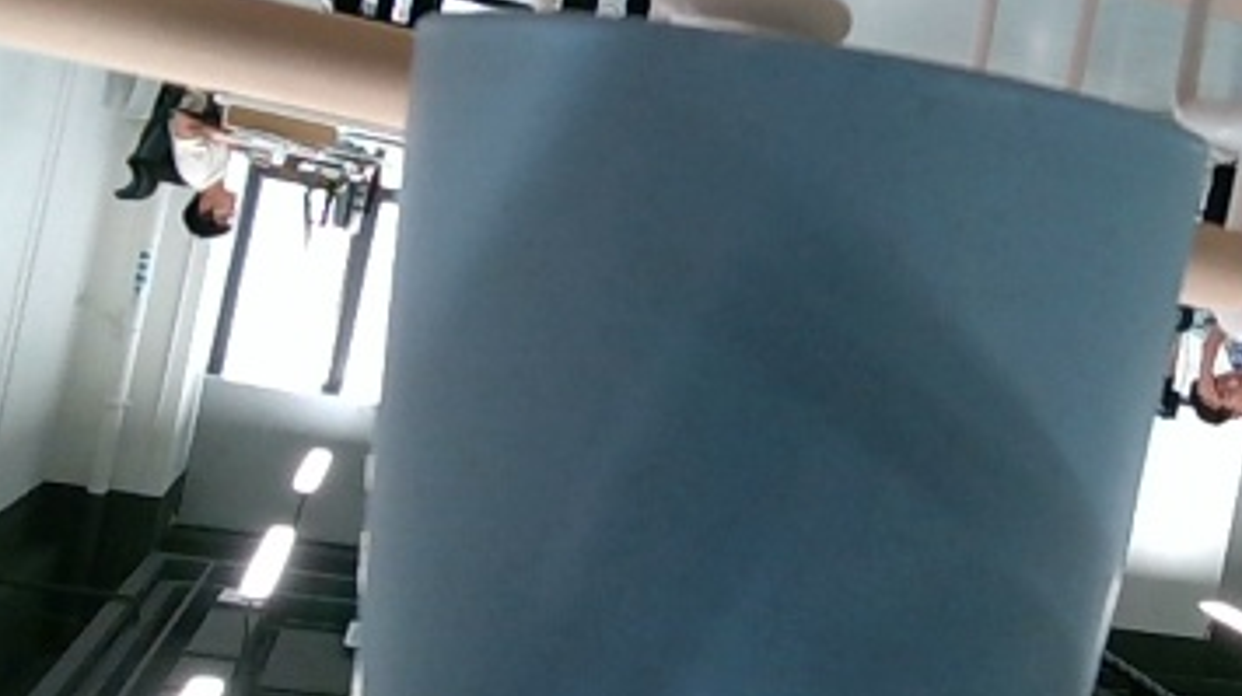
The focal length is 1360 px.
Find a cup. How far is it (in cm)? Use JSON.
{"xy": [725, 564], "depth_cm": 10.9}
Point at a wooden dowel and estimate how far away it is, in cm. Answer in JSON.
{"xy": [26, 1], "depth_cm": 16.3}
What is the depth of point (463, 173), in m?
0.114
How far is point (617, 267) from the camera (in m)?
0.107
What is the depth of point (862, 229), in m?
0.105
